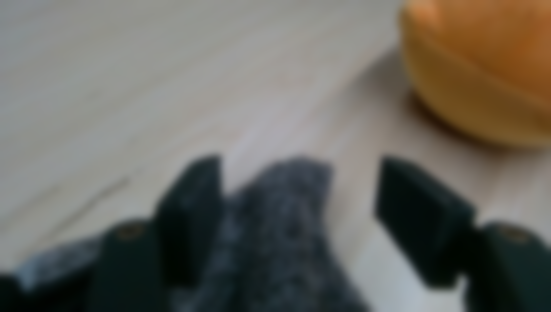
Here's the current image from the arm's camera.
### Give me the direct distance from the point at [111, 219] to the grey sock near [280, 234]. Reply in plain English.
Roughly 9.6 cm in a straight line.

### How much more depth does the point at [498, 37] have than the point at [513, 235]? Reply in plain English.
About 7.4 cm further away.

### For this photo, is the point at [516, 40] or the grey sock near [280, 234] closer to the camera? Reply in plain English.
The grey sock near [280, 234] is nearer.

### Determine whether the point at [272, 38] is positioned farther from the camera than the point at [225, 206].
yes

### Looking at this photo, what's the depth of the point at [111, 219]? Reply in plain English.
The camera is 14.7 cm from the point at [111, 219].

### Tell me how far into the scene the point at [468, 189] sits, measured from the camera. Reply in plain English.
Estimated at 16.6 cm.

